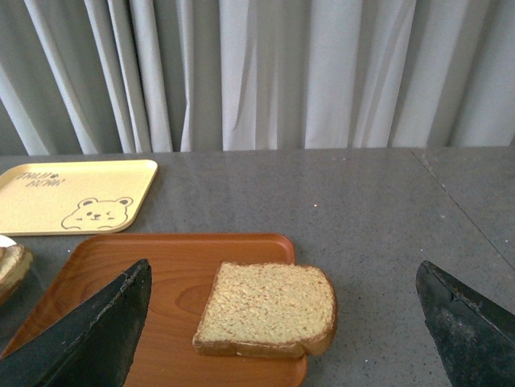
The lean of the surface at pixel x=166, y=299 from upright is 90°.
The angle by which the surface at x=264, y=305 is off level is 9°.
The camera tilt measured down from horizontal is 34°.
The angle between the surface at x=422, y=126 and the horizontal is 85°.
